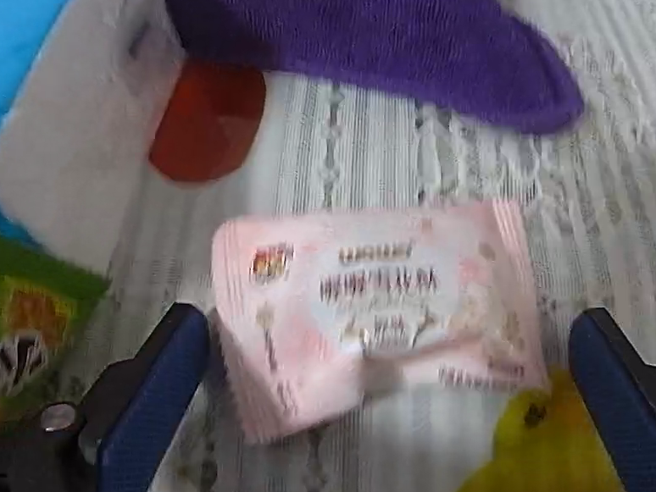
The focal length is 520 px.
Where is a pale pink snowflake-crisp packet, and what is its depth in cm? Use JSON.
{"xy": [338, 309], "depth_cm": 10.3}
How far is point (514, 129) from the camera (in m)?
0.15
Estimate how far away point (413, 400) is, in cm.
10.8
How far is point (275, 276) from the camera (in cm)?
11.1
